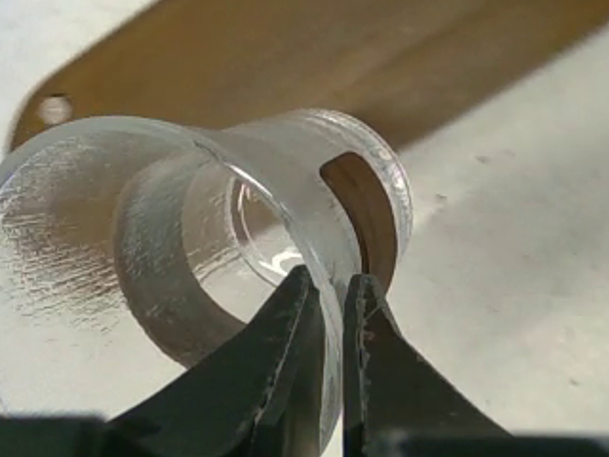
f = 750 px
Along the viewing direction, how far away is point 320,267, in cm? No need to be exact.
14cm

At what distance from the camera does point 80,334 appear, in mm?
178mm

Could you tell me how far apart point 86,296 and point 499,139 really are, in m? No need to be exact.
0.19m

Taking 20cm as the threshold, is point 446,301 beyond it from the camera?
yes

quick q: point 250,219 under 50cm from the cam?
yes

